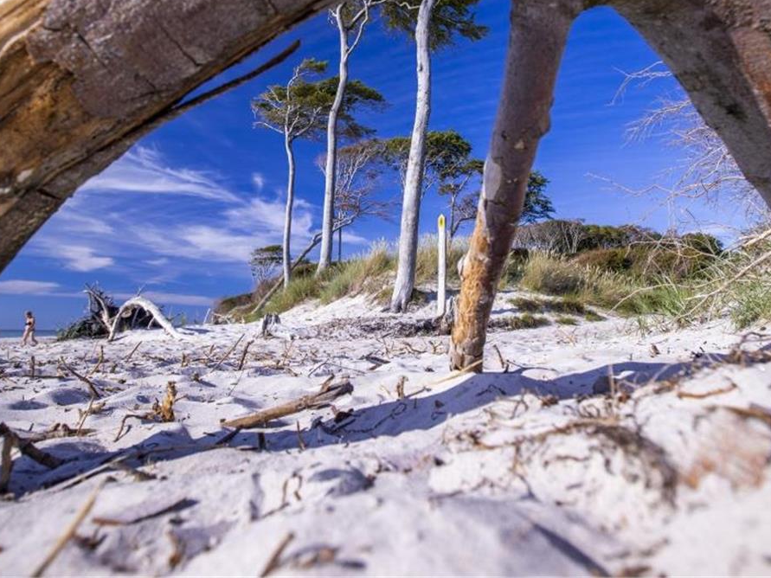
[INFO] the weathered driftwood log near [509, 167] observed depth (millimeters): 2613
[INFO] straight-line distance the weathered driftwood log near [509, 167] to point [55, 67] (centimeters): 174.9
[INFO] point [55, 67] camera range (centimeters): 210.5
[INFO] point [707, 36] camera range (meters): 2.422
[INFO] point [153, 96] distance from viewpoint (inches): 86.6
